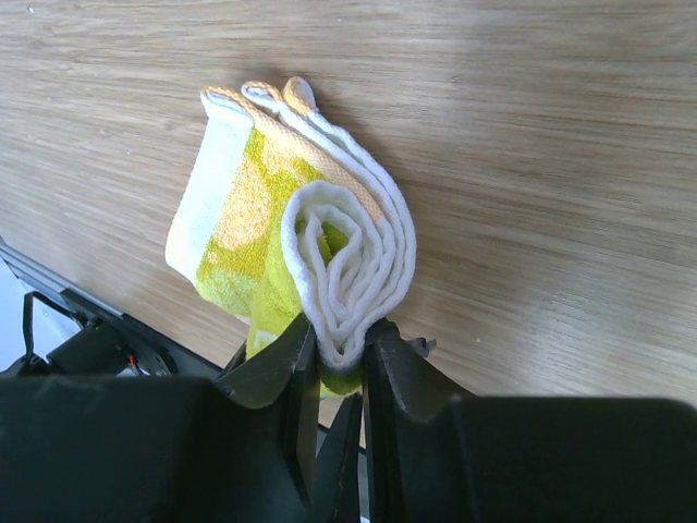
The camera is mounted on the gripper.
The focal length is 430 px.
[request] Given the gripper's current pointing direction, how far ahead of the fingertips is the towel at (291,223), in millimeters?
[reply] The towel at (291,223) is 11 mm ahead.
